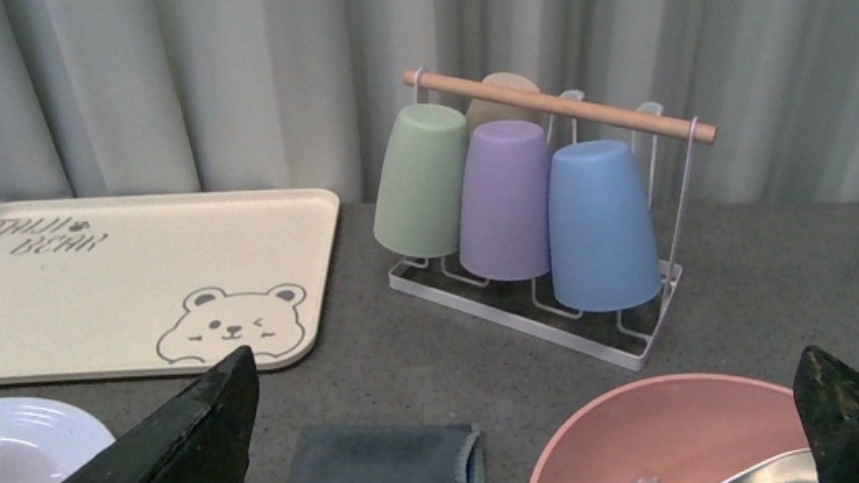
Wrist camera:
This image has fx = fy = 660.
Question: Is there a pink bowl in this image? Format: JSON
Answer: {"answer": true}

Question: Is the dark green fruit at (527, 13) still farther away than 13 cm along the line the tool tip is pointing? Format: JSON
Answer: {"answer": null}

